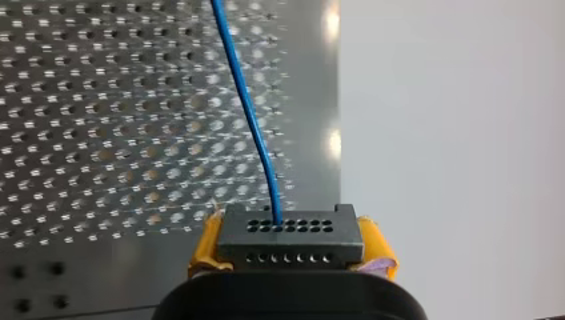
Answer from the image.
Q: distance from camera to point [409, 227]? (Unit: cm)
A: Approximately 41.1 cm.
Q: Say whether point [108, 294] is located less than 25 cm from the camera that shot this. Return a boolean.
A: False
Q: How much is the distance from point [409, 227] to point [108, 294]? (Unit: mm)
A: It's about 294 mm.
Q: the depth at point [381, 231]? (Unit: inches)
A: Its depth is about 16.0 in.
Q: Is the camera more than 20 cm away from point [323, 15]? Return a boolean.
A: True
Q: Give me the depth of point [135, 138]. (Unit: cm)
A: Point [135, 138] sits about 34.7 cm away.
